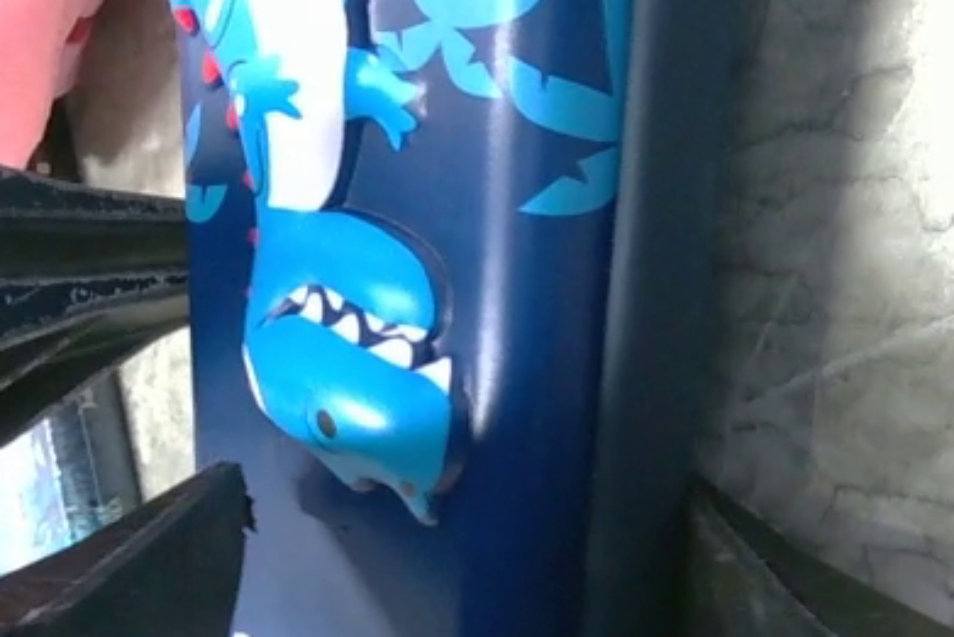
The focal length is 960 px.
**Question:** Can you tell me the distance from the gripper's fingers to the bag near [450, 345]?
A) 3.7 cm
B) 1.7 cm
C) 5.4 cm
D) 2.5 cm
**Answer:** A)

